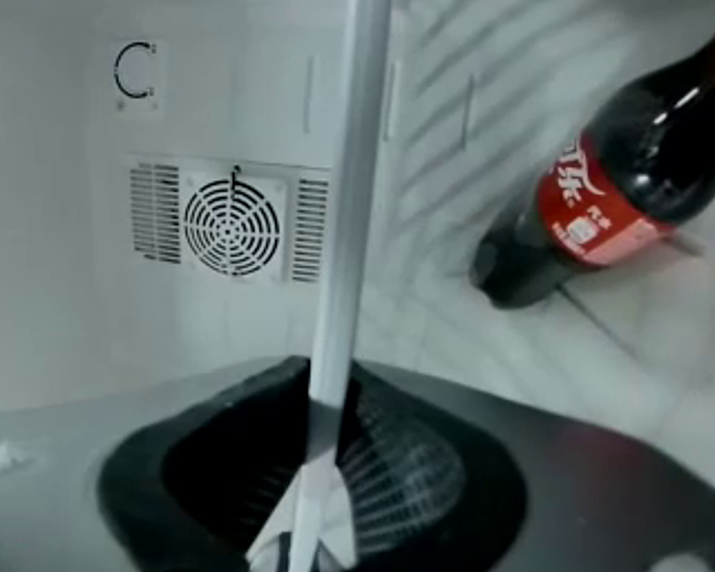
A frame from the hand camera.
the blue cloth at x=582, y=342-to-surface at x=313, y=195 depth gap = Blue cloth not found.
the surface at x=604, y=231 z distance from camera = 0.13 meters.
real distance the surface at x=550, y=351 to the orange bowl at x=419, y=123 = No orange bowl in view.
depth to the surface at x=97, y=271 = 0.27 meters.
